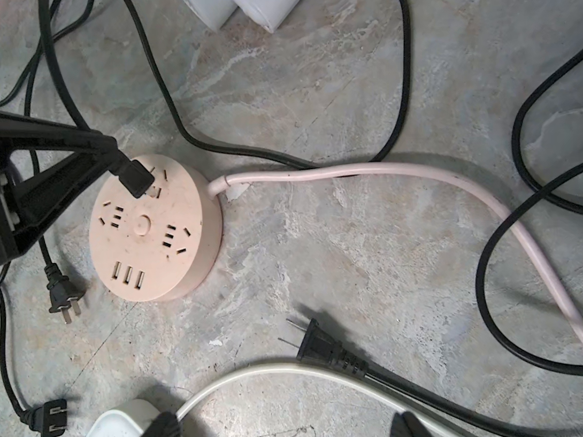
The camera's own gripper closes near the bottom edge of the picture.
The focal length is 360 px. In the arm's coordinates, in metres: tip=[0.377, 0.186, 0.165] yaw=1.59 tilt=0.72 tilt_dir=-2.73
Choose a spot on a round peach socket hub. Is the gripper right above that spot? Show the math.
Round peach socket hub: at (156, 235)
Going straight down, the gripper lands at: (354, 357)
Error right in the picture ≈ -0.143 m
Error up in the picture ≈ 0.079 m
Picture right, in the arm's axes = (cos(yaw), sin(yaw)) = (cos(1.59), sin(1.59)) = (-0.019, 1.000)
Picture up, in the arm's axes = (-sin(yaw), cos(yaw)) = (-1.000, -0.019)
Move = error right × picture right + error up × picture up = -0.143 × (-0.019, 1.000) + 0.079 × (-1.000, -0.019) = (-0.076, -0.145) m
New position = tip + move = (0.377, 0.186) + (-0.076, -0.145) = (0.301, 0.041) m
Length of the move = √((-0.076)² + (-0.145)²) = 0.164 m
Lined up (within 0.02 m)? 0.164 ≥ 0.02, so no
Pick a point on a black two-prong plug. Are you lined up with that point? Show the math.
Black two-prong plug: at (63, 291)
Going straight down, the gripper lands at: (354, 357)
Error right in the picture ≈ -0.251 m
Error up in the picture ≈ 0.041 m
Picture right, in the arm's axes = (cos(yaw), sin(yaw)) = (cos(1.59), sin(1.59)) = (-0.019, 1.000)
Picture up, in the arm's axes = (-sin(yaw), cos(yaw)) = (-1.000, -0.019)
Move = error right × picture right + error up × picture up = -0.251 × (-0.019, 1.000) + 0.041 × (-1.000, -0.019) = (-0.036, -0.252) m
New position = tip + move = (0.377, 0.186) + (-0.036, -0.252) = (0.341, -0.066) m
Length of the move = √((-0.036)² + (-0.252)²) = 0.255 m
Lined up (within 0.02 m)? 0.255 ≥ 0.02, so no
